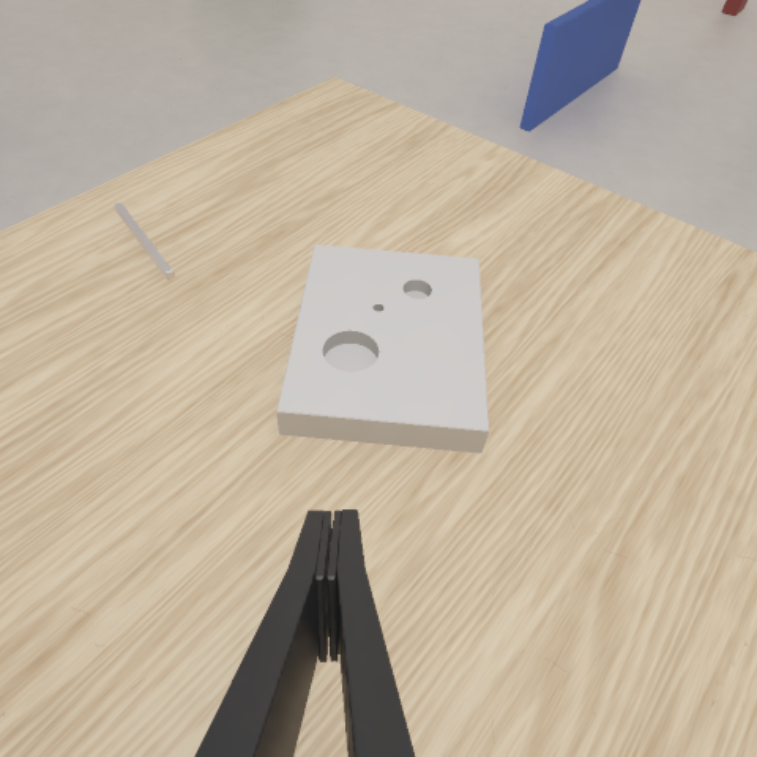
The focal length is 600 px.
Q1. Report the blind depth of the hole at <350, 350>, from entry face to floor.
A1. About 9mm.

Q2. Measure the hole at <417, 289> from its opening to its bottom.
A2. About 8mm.

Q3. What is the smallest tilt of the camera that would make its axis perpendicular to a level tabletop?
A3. About 41 degrees.

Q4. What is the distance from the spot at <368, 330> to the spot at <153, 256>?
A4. About 135mm.

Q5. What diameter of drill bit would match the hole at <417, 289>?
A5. About 15mm.

